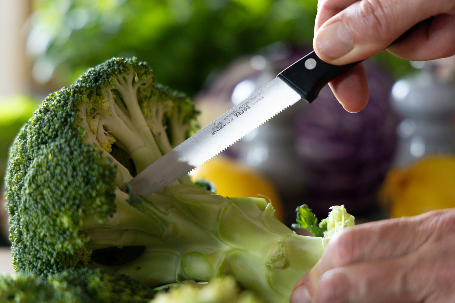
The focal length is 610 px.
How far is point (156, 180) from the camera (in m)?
0.323
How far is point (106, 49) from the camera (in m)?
0.786
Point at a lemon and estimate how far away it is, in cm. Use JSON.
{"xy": [238, 181], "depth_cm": 55.6}
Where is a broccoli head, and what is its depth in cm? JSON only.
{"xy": [87, 160], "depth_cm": 28.6}
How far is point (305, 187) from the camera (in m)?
0.629
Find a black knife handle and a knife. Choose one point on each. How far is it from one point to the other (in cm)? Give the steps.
Black knife handle: at (311, 75), depth: about 34.8 cm
Knife: at (240, 122), depth: about 34.8 cm
Gap in the image plane: about 4.9 cm
Depth gap = 34.8 - 34.8 = 0.0 cm
Distance = sqrt(gap in the image plane^2 + depth gap^2) = sqrt(4.9^2 + 0.0^2) = 4.9 cm
